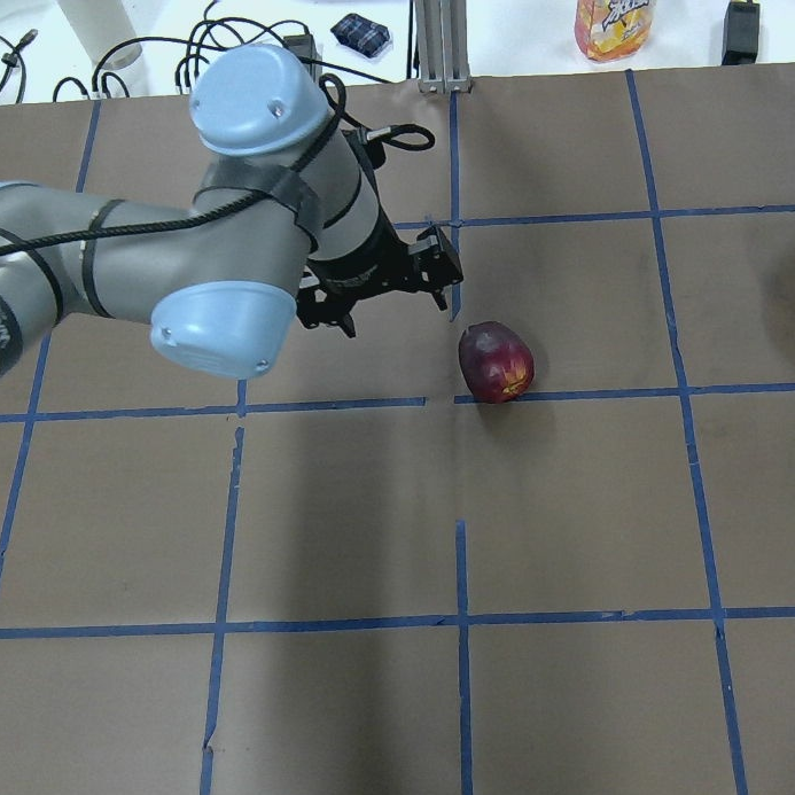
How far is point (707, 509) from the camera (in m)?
0.819
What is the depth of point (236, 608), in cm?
80.3
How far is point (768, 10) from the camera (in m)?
1.215
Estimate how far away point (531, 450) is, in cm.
85.8
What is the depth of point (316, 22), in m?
1.242
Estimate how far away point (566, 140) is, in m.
1.030
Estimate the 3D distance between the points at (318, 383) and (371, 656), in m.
0.306
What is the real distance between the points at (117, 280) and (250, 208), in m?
0.089
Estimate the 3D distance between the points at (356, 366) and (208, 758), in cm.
42.6
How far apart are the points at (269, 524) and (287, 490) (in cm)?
4.1
